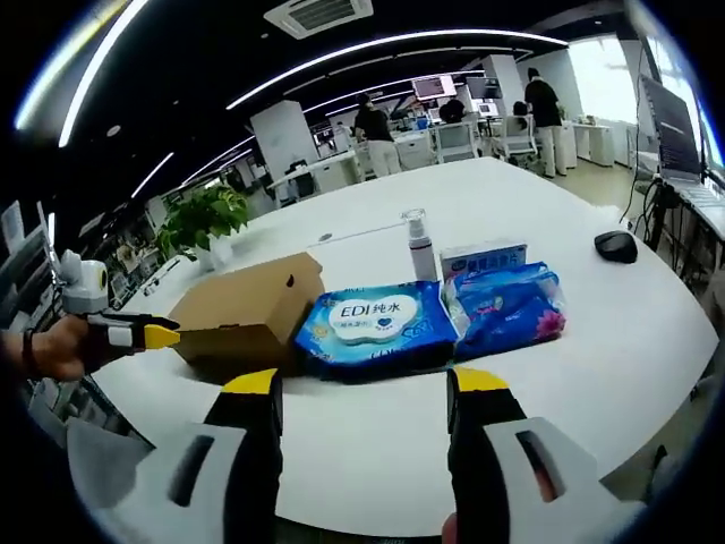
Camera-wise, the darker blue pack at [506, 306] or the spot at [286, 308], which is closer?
darker blue pack at [506, 306]
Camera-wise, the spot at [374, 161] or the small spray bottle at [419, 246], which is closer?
small spray bottle at [419, 246]
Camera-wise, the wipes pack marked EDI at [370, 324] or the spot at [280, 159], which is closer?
wipes pack marked EDI at [370, 324]
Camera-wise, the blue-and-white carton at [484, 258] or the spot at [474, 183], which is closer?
blue-and-white carton at [484, 258]
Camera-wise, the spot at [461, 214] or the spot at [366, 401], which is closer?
spot at [366, 401]
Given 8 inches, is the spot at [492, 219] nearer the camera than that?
no
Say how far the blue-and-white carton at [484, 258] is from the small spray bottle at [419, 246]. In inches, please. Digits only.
3.3
